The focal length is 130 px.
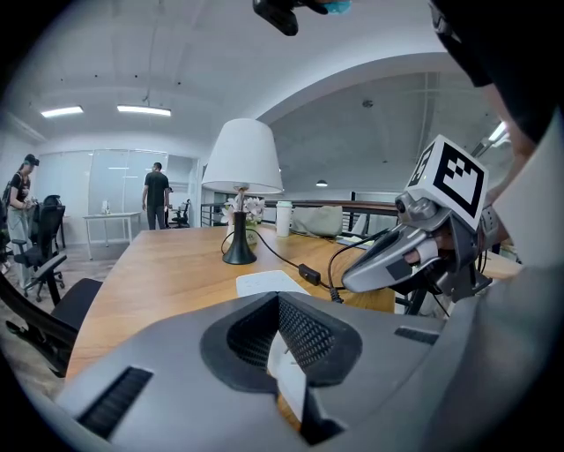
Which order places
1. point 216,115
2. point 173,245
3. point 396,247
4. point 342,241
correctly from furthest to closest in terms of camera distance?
1. point 216,115
2. point 342,241
3. point 173,245
4. point 396,247

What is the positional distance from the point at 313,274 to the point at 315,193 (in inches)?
257.77

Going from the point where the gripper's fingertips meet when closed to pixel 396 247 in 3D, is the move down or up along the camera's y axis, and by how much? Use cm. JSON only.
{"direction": "up", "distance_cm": 3.3}

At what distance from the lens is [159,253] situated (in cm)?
32.4

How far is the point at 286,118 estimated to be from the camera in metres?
2.654

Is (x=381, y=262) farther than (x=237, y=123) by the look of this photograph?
No

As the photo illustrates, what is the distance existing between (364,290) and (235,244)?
309mm

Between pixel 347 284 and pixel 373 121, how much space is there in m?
3.580

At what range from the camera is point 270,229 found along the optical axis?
2.927 ft

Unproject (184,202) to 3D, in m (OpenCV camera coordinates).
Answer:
(-3.283, -0.836, 4.013)

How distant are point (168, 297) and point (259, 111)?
2.188 meters

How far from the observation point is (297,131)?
309.8 cm

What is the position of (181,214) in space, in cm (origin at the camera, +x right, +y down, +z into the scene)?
(-345.0, -44.8, 409.9)

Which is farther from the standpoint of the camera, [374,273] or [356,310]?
[374,273]

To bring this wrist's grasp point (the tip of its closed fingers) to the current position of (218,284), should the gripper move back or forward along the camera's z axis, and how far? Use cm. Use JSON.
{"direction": "forward", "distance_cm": 12.1}

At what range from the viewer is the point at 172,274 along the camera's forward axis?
236 mm

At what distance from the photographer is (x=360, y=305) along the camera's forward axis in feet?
0.623

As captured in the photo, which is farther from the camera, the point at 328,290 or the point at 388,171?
the point at 388,171

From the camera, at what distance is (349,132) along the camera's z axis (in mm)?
2676

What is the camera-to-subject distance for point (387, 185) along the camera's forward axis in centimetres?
395.8

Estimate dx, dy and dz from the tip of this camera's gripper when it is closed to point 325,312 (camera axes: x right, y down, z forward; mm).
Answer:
(19, -4, -43)

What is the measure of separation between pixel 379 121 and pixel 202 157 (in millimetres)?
4684

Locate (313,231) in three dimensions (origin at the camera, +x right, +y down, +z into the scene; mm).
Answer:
(189, 28, 732)

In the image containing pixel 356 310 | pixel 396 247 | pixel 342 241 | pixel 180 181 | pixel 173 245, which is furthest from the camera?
pixel 180 181

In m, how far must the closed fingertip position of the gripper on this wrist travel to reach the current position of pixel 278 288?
0.092

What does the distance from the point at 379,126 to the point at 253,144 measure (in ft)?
11.847

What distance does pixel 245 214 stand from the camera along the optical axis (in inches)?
13.86
